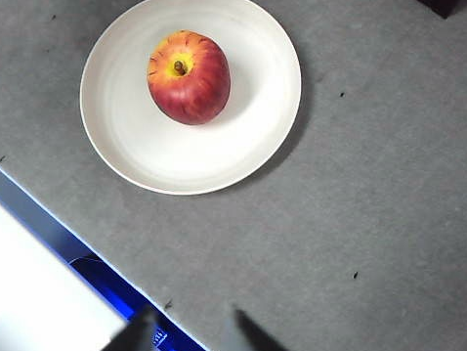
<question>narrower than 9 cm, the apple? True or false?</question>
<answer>True</answer>
